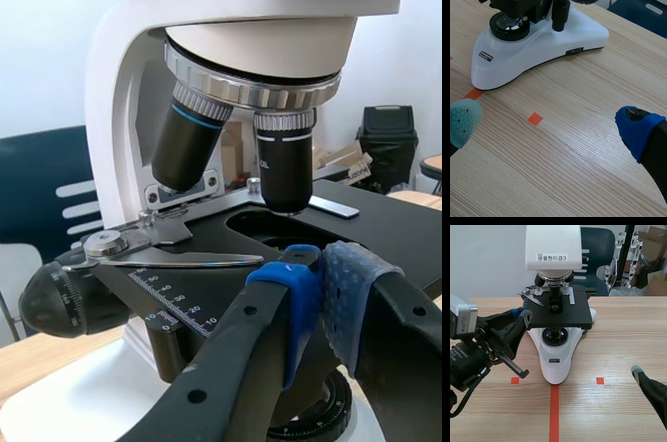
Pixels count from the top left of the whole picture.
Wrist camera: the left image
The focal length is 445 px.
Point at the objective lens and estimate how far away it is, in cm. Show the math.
Location: (285, 159)
Endpoints: (283, 114), (283, 212)
Size in pixels = 212 − 114 = 98 px
Real size ≈ 4.0 cm
Depth = focal length × real size ÷ size in pixels = 445 × 4.0 ÷ 98 = 18.2 cm
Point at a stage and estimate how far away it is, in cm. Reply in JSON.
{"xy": [426, 244], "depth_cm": 18.2}
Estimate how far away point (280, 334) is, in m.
0.10
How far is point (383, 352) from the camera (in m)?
0.10
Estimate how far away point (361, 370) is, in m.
0.11
